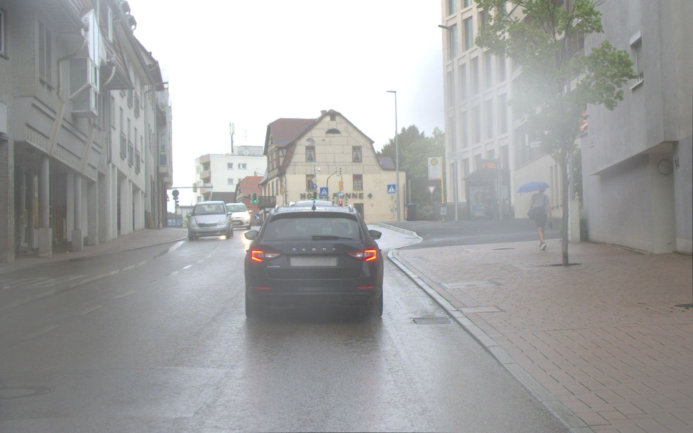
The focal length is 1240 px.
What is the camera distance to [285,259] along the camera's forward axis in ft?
48.9

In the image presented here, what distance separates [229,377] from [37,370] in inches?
74.3

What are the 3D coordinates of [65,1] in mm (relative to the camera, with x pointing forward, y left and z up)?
(34743, 7840, 5890)

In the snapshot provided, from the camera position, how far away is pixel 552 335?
529 inches

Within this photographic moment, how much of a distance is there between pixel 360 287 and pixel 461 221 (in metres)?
48.9

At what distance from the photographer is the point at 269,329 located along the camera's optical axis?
14.5 metres

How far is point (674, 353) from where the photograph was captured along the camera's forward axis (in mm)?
12051

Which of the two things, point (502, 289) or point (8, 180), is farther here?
point (8, 180)

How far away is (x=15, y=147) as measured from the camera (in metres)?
34.1

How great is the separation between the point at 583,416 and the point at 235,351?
15.2 ft

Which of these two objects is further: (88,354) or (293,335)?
(293,335)

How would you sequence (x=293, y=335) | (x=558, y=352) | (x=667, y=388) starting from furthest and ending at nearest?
1. (x=293, y=335)
2. (x=558, y=352)
3. (x=667, y=388)

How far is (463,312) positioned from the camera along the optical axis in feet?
54.8

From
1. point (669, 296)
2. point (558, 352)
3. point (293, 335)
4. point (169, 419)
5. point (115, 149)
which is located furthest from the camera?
point (115, 149)

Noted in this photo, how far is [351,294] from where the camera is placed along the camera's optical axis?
1479 centimetres

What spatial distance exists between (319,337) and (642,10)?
1736cm

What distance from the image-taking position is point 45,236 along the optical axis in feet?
146

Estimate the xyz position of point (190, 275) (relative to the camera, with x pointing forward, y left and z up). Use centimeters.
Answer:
(2643, 330, -134)

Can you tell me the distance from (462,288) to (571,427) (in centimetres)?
1250

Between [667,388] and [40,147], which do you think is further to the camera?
[40,147]

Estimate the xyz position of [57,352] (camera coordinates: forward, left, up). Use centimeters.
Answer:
(1306, 303, -147)

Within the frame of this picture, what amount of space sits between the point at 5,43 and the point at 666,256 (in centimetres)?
1850

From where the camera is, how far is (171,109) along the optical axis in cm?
7608
